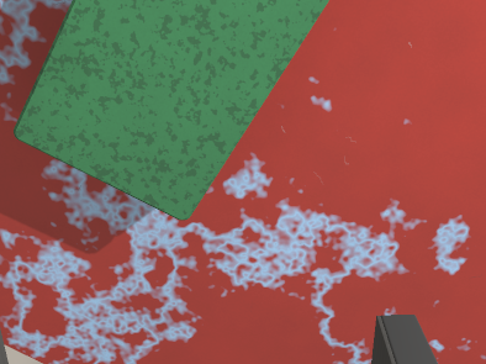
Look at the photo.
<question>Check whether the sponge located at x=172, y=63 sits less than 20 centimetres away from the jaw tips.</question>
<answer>Yes</answer>
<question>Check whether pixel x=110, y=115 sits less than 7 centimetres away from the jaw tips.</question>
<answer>No</answer>
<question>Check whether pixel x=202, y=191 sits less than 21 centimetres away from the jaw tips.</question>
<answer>Yes</answer>
